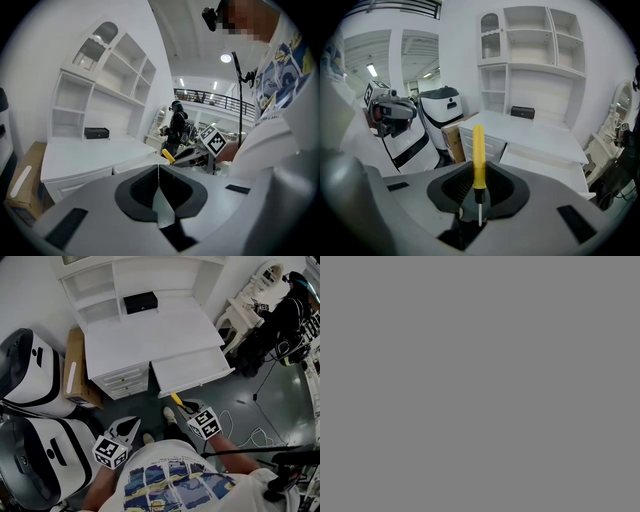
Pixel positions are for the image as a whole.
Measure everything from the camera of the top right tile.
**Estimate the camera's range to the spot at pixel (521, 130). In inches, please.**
I'd say 20 in.

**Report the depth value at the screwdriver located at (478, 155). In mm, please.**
105 mm, roughly.

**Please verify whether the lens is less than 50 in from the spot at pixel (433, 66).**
No

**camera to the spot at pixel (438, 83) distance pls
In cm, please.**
It's about 394 cm away.

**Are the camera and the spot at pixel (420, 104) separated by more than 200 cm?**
No

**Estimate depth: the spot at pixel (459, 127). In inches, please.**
I'd say 24 in.

